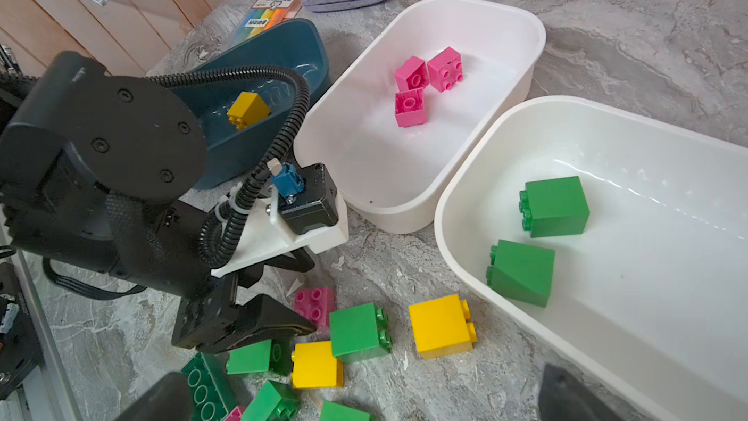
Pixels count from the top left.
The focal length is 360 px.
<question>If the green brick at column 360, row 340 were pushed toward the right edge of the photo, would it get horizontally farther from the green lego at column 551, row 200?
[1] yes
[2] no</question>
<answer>[2]</answer>
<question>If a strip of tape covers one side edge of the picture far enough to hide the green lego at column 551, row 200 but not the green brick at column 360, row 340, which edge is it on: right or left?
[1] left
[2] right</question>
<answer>[2]</answer>
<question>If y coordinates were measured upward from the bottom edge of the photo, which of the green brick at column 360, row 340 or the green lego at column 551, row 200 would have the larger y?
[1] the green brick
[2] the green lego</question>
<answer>[2]</answer>
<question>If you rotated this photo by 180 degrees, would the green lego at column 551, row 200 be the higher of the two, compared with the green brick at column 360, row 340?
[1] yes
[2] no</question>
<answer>[2]</answer>
